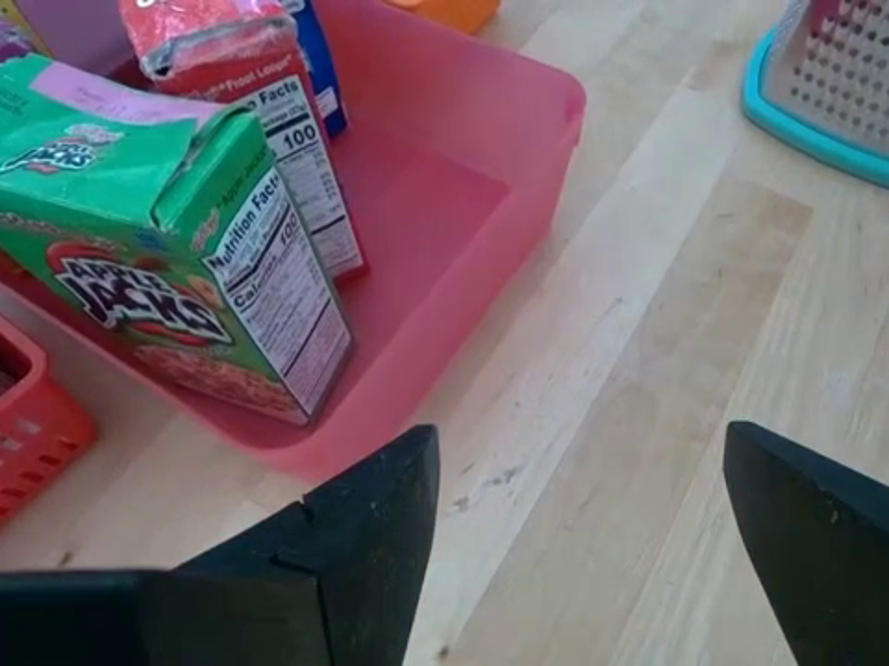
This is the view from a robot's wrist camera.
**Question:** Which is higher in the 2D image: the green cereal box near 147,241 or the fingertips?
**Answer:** the green cereal box near 147,241

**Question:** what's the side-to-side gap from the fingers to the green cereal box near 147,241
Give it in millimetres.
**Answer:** 98 left

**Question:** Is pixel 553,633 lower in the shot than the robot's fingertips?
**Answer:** yes

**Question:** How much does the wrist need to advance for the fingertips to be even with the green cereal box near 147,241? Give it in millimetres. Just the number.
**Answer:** 41

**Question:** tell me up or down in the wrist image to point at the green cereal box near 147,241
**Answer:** up

